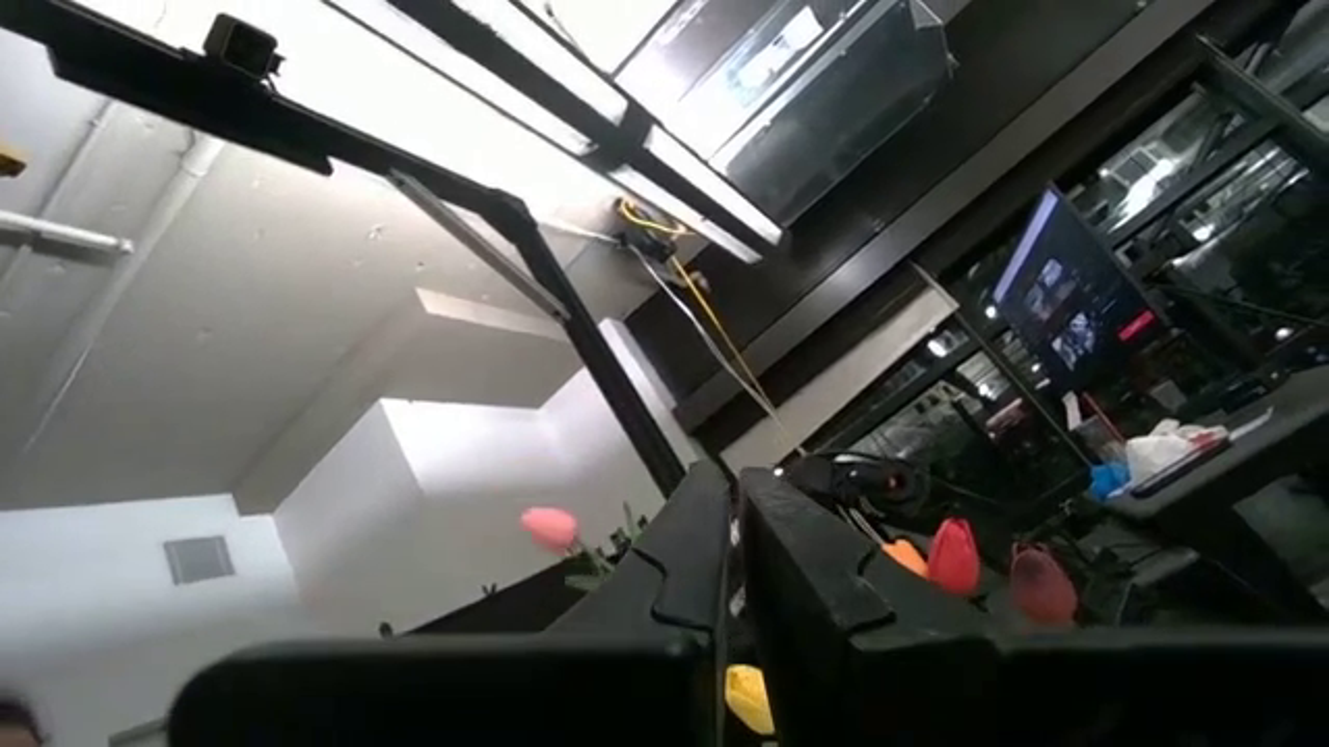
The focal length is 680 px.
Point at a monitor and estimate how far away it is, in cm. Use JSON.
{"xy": [1076, 310], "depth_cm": 129.8}
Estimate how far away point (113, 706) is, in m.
2.574
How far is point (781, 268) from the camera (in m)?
3.561
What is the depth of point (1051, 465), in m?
3.380
